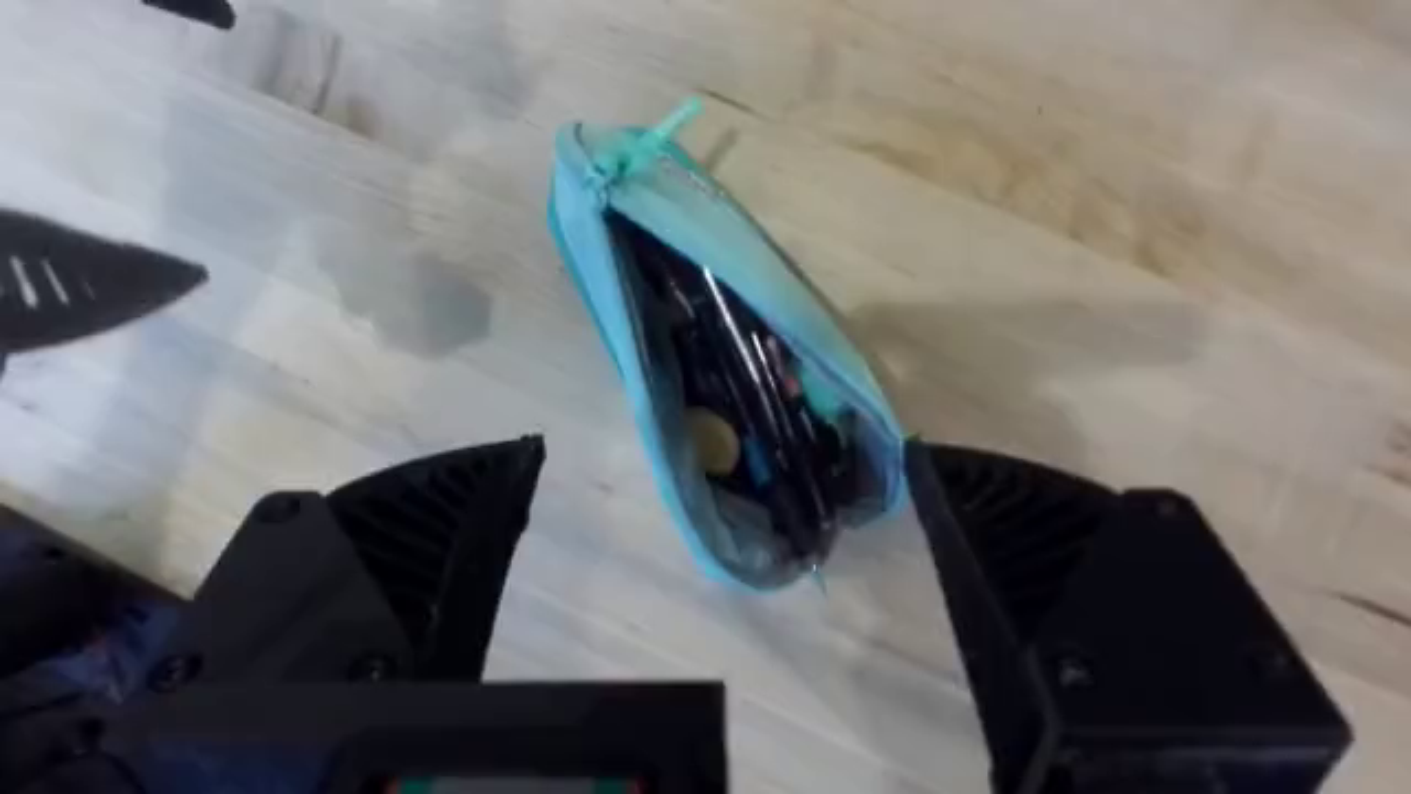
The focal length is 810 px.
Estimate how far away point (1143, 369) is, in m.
0.395
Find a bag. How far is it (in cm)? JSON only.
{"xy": [766, 422], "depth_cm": 38.3}
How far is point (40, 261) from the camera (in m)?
0.216
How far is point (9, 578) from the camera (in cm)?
44.8
